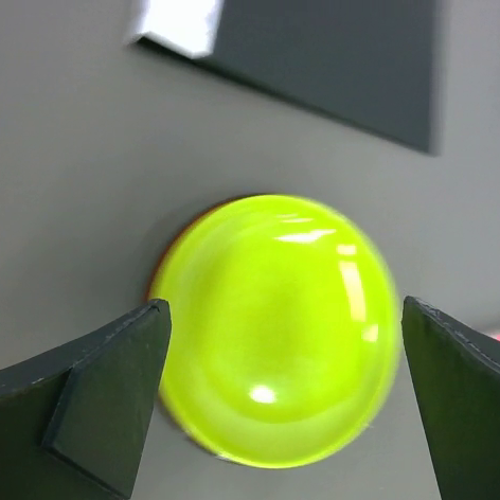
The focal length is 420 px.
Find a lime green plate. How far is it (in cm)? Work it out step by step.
Position in the image: (280, 370)
Edges: (262, 195), (292, 467)
Span in the image = sqrt((292 - 262)**2 + (467 - 195)**2) = 274 px
Physical span ~ 15.3 cm
Distance = focal length * physical span / span in the image = 420 * 15.3 / 274 = 23.5 cm
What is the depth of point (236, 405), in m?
0.230
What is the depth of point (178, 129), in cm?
25.9
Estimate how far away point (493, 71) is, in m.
0.387
